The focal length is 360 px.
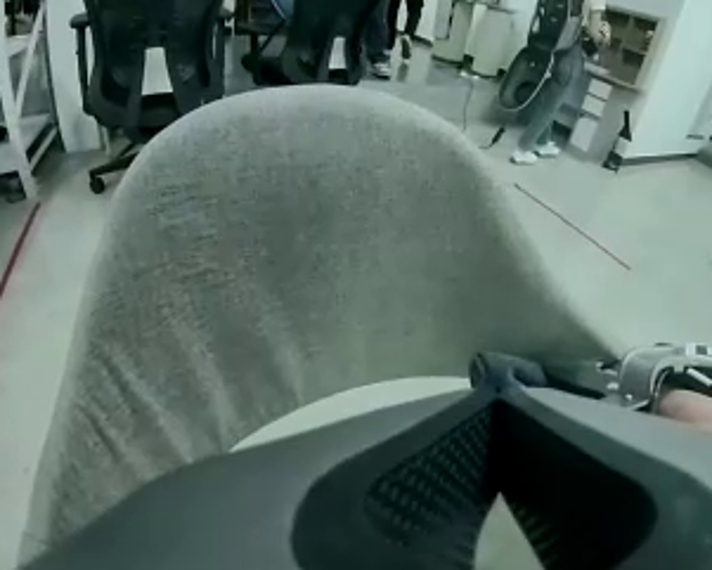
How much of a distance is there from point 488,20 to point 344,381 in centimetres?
380.5

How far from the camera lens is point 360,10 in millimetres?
1419

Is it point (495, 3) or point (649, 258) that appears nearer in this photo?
point (649, 258)

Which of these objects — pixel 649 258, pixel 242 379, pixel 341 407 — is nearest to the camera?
pixel 242 379

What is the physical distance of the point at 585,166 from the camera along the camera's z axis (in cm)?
217.8

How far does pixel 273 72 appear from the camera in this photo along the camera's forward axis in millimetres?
1643

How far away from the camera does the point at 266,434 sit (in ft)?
1.146

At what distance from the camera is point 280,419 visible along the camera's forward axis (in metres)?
0.349

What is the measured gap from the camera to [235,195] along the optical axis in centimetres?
23.3

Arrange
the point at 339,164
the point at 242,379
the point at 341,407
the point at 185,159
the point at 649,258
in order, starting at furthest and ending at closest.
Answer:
the point at 649,258 > the point at 341,407 > the point at 242,379 > the point at 339,164 > the point at 185,159

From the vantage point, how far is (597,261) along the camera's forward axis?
1.385 meters

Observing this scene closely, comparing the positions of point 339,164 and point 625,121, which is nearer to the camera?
point 339,164

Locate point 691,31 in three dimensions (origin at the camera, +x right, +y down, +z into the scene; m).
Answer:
(2.460, -1.942, 1.477)

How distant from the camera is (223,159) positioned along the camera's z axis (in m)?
0.221

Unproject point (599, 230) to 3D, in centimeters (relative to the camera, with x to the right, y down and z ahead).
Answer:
(126.1, -25.4, 157.2)

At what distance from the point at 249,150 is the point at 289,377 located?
0.189 m

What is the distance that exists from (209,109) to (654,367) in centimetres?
32.1

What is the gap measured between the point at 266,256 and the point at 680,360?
285 mm

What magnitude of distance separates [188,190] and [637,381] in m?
0.304

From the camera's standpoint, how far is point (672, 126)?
212.0 centimetres

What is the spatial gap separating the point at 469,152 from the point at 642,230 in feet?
6.610

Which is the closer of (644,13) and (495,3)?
(644,13)

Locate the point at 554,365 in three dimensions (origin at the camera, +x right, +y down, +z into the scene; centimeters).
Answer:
(17.6, 8.2, 29.8)
